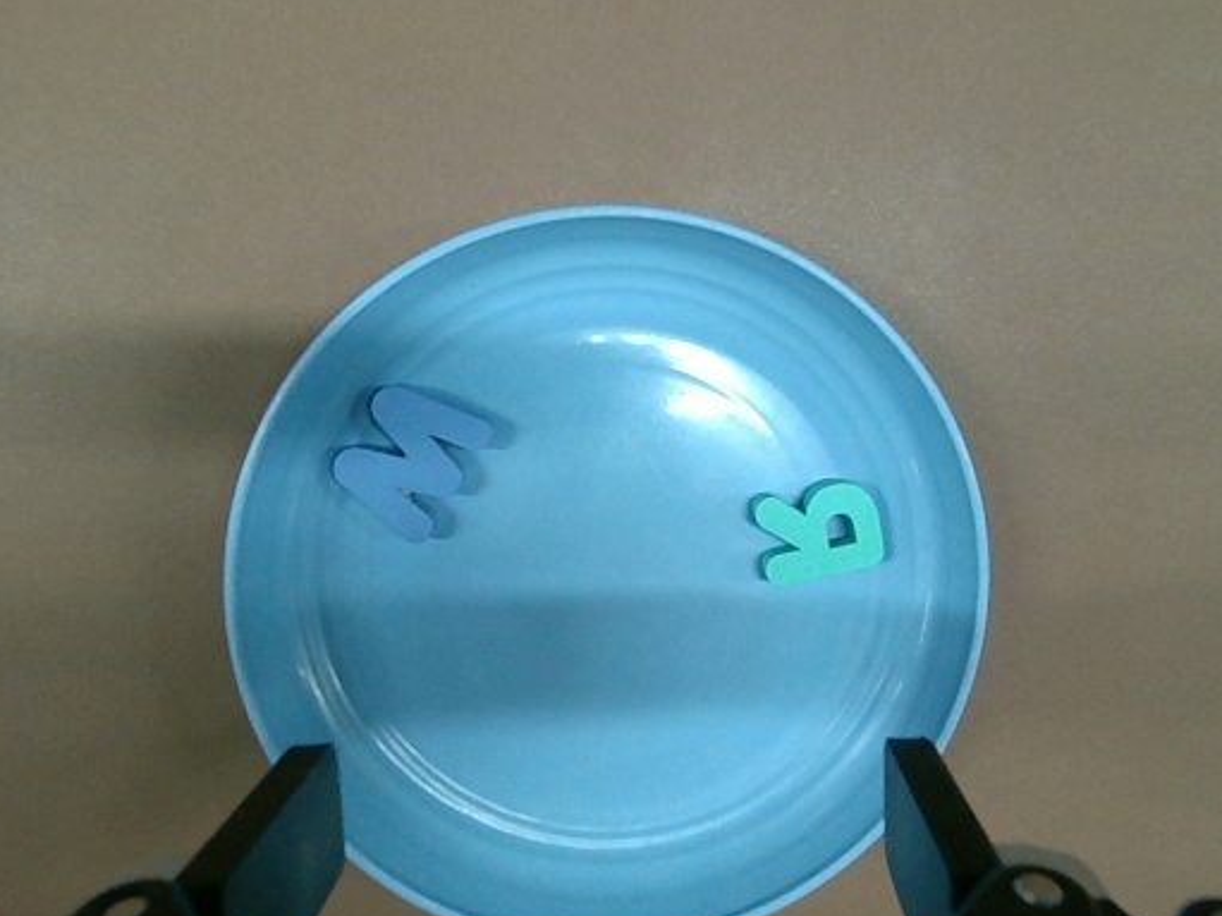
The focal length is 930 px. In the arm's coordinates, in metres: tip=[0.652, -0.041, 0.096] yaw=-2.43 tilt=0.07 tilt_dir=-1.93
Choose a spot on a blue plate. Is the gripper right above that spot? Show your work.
Blue plate: pixel (608, 541)
Where the gripper would land: (611, 599)
Error right in the picture ≈ 0.000 m
Error up in the picture ≈ 0.017 m
Picture right, in the arm's axes = (cos(yaw), sin(yaw)) = (cos(-2.43), sin(-2.43)) = (-0.757, -0.653)
Picture up, in the arm's axes = (-sin(yaw), cos(yaw)) = (0.653, -0.757)
Move = error right × picture right + error up × picture up = 0.000 × (-0.757, -0.653) + 0.017 × (0.653, -0.757) = (0.011, -0.013) m
New position = tip + move = (0.652, -0.041) + (0.011, -0.013) = (0.663, -0.054) m
Length of the move = √(0.011² + (-0.013)²) = 0.017 m
Lined up (within 0.02 m)? 0.017 < 0.02, so yes
